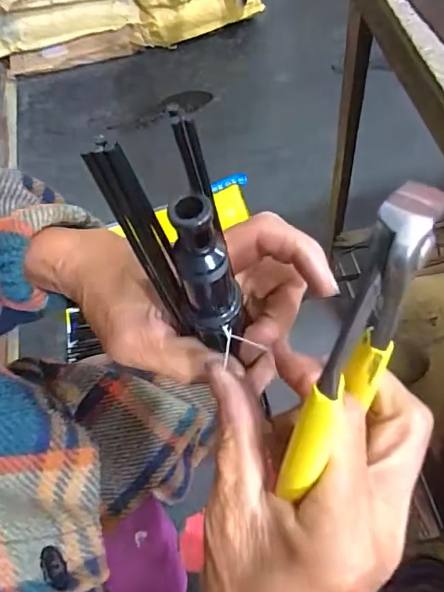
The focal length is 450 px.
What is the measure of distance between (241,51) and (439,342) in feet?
4.00

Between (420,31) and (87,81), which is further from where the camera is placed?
(87,81)

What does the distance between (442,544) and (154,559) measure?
57.5 cm

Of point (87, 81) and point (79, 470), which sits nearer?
point (79, 470)

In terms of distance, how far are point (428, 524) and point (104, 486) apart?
0.64 metres

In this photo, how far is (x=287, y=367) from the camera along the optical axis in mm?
178

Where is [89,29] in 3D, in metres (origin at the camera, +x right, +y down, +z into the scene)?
(-0.438, -0.894, 1.432)

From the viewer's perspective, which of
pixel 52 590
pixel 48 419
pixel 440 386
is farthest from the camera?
pixel 440 386

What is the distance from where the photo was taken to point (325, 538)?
14.5 cm

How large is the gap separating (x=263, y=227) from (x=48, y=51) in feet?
5.40

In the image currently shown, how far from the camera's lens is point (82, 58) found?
4.999 ft

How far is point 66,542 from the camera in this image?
9.85 inches

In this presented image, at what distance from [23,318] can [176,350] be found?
0.15 m

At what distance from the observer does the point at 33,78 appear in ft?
5.13

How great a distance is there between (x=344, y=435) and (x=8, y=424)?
0.17 metres

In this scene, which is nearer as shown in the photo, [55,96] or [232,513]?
[232,513]

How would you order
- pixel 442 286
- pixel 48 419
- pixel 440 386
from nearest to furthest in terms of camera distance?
pixel 48 419 → pixel 440 386 → pixel 442 286

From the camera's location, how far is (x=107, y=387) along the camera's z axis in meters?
0.38

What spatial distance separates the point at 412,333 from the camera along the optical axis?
907mm

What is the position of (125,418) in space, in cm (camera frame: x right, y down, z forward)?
(-7.4, 9.4, 38.6)

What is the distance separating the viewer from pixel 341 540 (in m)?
0.14

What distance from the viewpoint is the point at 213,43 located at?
1.53 m

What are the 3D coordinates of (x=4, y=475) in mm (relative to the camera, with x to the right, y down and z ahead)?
(-104, 84, 247)
